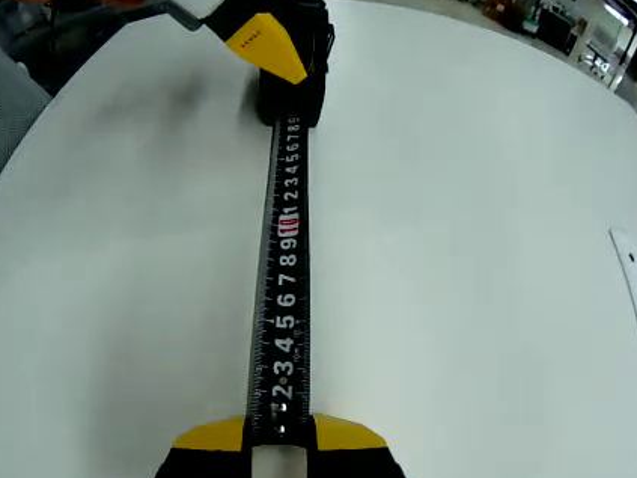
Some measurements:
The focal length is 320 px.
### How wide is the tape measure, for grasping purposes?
about 2.1 cm

